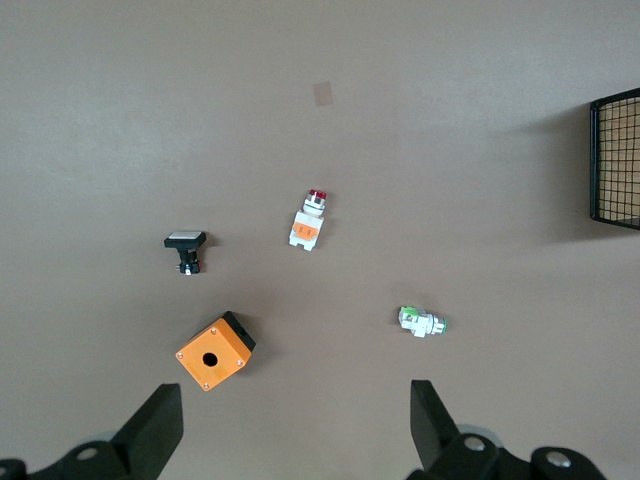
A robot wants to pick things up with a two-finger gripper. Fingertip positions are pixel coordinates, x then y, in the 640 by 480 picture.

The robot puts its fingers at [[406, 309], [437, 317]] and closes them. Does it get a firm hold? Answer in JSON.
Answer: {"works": false, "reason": "too_narrow"}

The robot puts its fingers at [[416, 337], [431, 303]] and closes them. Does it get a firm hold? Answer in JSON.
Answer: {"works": true}

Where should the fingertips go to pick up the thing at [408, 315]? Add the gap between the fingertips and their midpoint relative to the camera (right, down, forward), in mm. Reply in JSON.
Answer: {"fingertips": [[417, 341], [421, 295]], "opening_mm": 72, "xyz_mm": [141, 108, 565]}

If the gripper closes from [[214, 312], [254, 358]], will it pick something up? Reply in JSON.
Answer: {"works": true}

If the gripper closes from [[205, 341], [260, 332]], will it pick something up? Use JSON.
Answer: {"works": false, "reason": "finger_hits_object"}

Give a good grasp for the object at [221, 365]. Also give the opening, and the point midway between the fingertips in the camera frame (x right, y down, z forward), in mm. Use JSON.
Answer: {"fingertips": [[211, 315], [253, 358]], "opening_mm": 88, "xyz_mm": [-132, 136, 564]}

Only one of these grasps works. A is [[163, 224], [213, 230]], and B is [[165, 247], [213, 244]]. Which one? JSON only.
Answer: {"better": "B", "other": "slips"}

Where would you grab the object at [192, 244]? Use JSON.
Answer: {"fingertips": [[173, 261], [213, 239]]}

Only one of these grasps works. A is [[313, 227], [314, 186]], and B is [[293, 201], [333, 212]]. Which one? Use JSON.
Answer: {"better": "B", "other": "finger_hits_object"}

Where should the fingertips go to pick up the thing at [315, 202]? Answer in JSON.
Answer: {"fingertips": [[291, 211], [329, 225]]}

